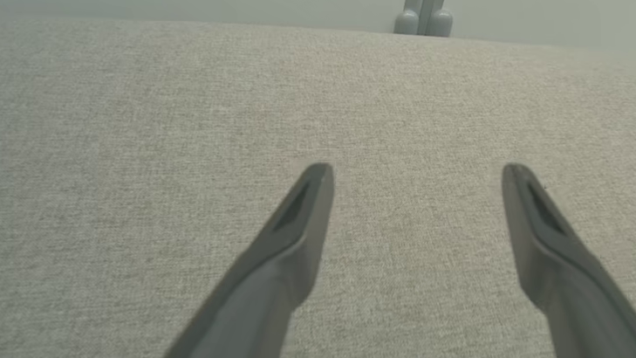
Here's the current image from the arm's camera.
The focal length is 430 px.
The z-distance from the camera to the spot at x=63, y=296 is 18 centimeters.
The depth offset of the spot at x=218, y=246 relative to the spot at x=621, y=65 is -14 centimeters.
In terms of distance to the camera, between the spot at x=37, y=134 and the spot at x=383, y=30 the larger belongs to the spot at x=383, y=30.
